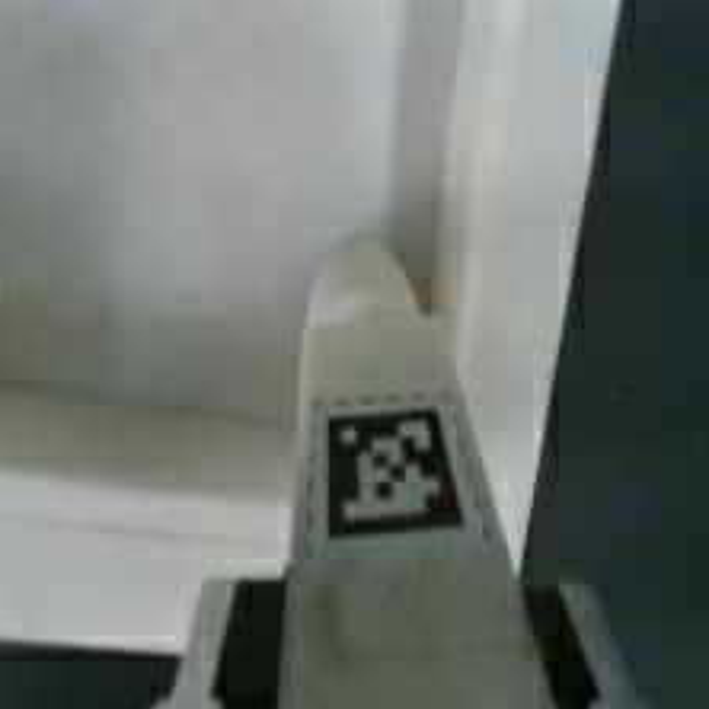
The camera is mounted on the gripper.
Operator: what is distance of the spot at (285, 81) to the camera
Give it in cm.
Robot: 13.2 cm
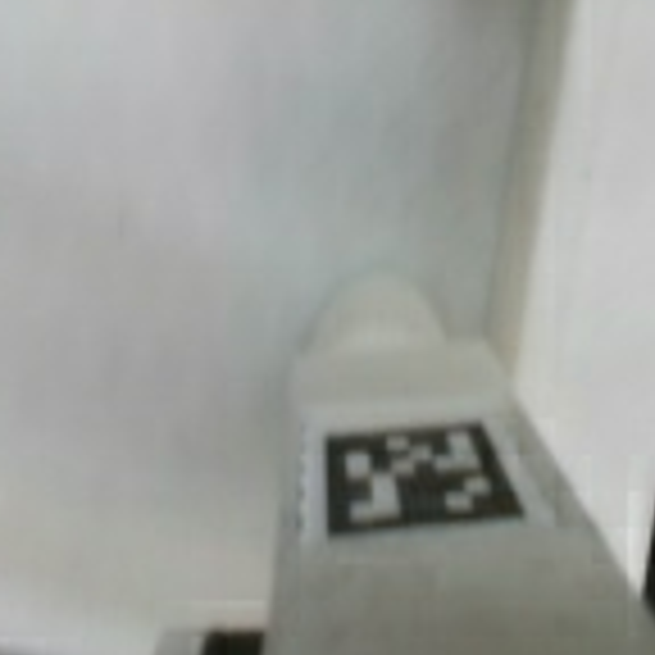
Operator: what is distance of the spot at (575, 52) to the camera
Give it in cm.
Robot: 11.2 cm
